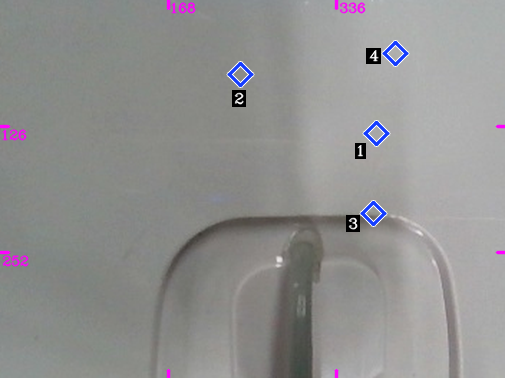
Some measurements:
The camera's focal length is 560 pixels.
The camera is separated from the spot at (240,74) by 18.1 cm.
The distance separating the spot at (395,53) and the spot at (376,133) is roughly 2.6 cm.
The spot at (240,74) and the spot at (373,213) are 6.2 cm apart.
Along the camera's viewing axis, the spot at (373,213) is 18.4 cm out.
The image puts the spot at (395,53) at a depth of 17.9 cm.
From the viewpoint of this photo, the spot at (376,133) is 18.2 cm away.
